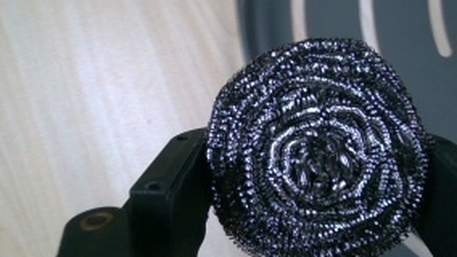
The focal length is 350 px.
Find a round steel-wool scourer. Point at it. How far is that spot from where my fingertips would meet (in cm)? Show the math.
Where the fingertips would meet: at (300, 153), depth ~ 11.2 cm
Round steel-wool scourer: at (319, 138), depth ~ 6.8 cm
Forward = object depth - fingertip depth = 6.8 - 11.2 = -4.4 cm
Right of the fingertips ~ 0.0 cm
Down from the fingertips ~ -0.6 cm
Total distance = sqrt(forward**2 + right**2 + down**2) = sqrt((-4.4)**2 + 0.0**2 + (-0.6)**2) = 4.4 cm
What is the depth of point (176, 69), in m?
0.21
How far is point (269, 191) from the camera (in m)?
0.07
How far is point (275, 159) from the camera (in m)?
0.07
